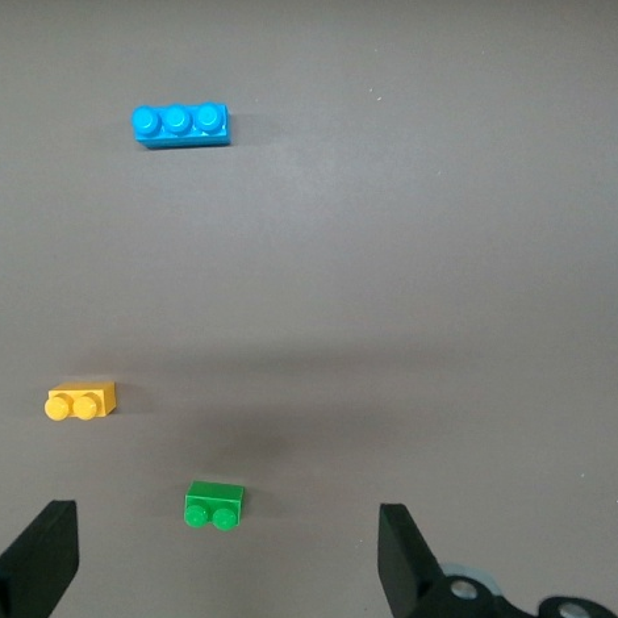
To help a person at the camera spot the yellow block seen at [82, 399], should I tell them it's left or right of the green brick seen at [213, 504]?
[a] right [b] left
b
Does nudging the green brick seen at [213, 504] toward the left edge of the picture mean closing in on the yellow block seen at [82, 399] sideways?
[a] yes [b] no
a
